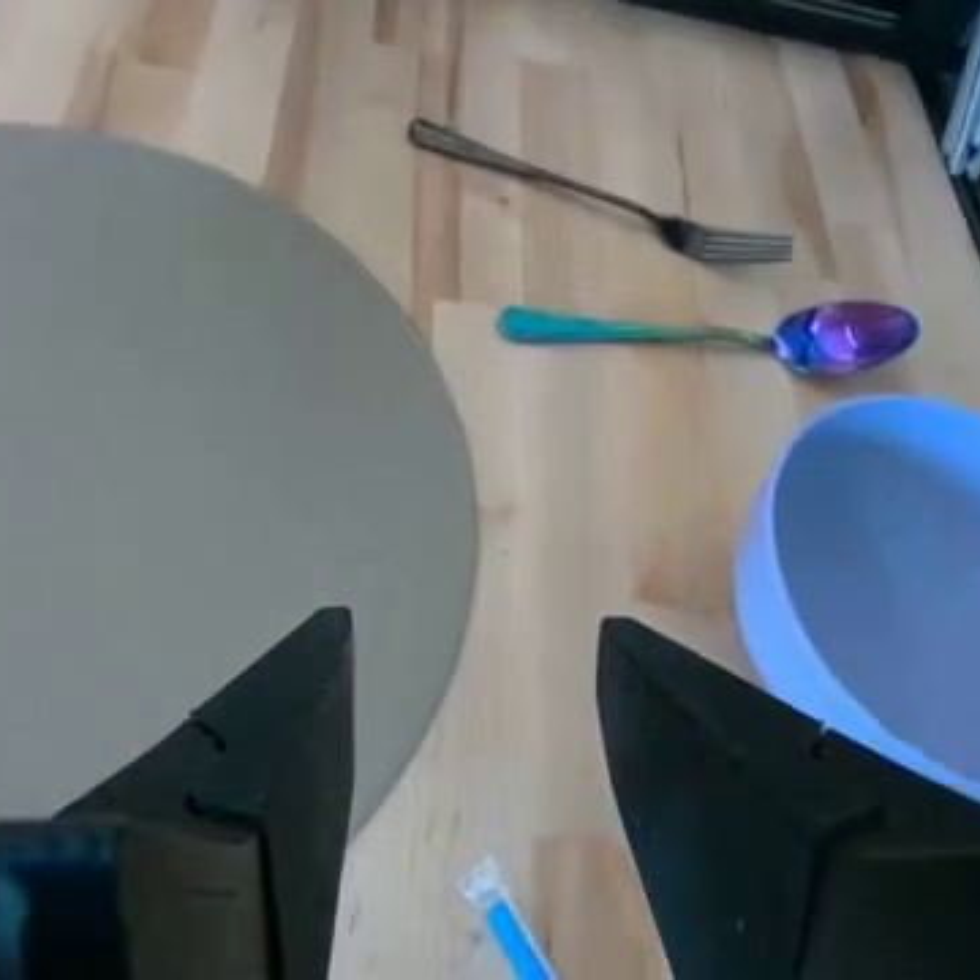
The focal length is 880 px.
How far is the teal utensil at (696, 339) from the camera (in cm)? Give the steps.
Real size ≈ 19.5 cm
Endpoints: (516, 342), (916, 336)
Size in pixels = √((916 − 516)² + (342 − 336)²) = 400 px
Distance from the camera = focal length × real size / size in pixels = 880 × 19.5 / 400 = 42.9 cm
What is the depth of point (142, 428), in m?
0.350
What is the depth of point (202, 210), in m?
0.411
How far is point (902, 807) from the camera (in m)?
0.062
